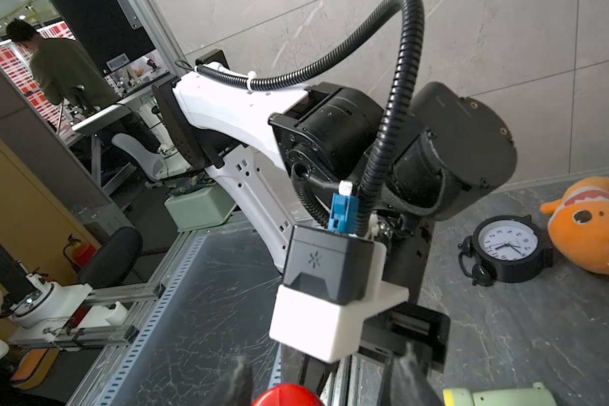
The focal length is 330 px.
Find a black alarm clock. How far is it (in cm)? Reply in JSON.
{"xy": [510, 248], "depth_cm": 53.8}
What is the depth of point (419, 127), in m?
0.195
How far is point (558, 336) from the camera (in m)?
0.452
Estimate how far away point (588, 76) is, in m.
0.603
